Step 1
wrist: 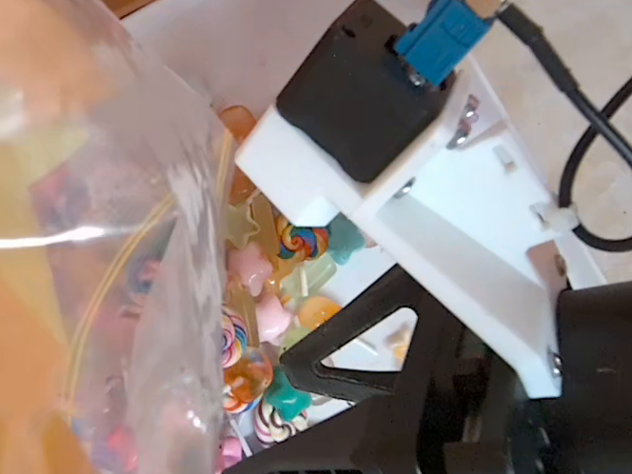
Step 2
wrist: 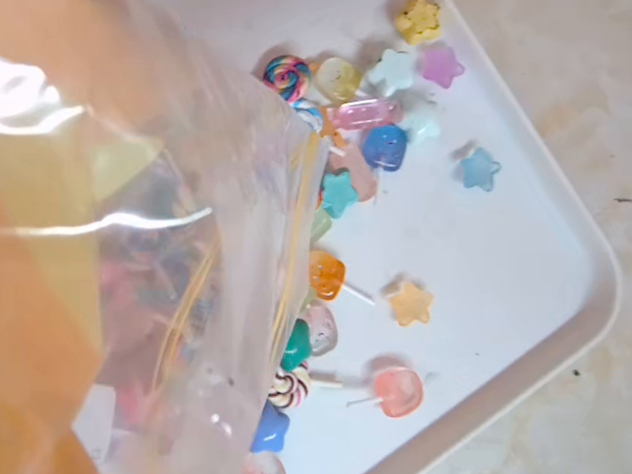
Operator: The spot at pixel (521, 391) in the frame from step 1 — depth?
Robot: 17.5 cm
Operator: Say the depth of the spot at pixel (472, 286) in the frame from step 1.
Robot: 16.4 cm
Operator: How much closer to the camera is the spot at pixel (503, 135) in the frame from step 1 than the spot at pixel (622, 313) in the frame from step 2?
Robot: 23.2 cm
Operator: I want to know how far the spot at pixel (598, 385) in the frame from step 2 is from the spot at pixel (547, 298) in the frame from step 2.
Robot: 5.0 cm
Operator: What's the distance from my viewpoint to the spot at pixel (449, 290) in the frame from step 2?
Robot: 36.0 cm
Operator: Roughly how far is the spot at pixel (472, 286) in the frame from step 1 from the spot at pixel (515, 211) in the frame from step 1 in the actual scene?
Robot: 2.0 cm
